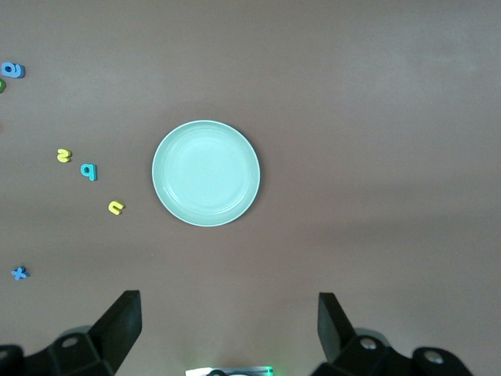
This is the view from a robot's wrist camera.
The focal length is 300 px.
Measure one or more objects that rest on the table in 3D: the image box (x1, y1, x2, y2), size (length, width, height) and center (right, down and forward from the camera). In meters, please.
- turquoise plate: [152, 120, 260, 226]; [0.195, 0.194, 0.017]; [-0.082, -0.025, 0.573] m

